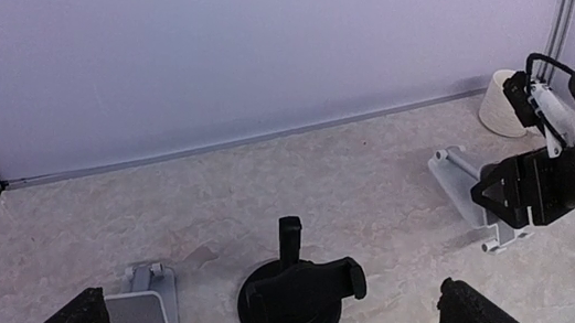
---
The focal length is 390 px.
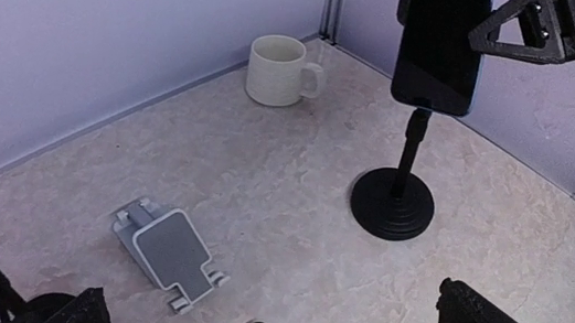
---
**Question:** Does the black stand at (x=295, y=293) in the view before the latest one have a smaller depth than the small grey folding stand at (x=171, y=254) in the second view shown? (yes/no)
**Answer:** Yes.

